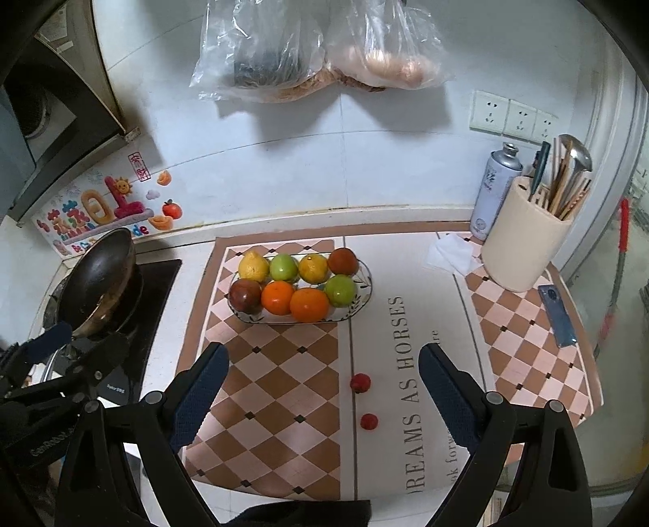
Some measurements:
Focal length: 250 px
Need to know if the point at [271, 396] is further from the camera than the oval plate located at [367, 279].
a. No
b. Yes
a
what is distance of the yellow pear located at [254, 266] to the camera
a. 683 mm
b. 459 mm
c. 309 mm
b
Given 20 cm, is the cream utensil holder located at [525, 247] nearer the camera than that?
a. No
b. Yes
a
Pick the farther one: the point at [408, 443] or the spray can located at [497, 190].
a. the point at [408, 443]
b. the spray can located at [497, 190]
b
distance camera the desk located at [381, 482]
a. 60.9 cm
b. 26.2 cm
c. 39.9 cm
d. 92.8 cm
b
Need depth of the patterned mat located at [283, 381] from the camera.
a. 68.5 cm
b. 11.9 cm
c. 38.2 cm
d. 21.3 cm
c
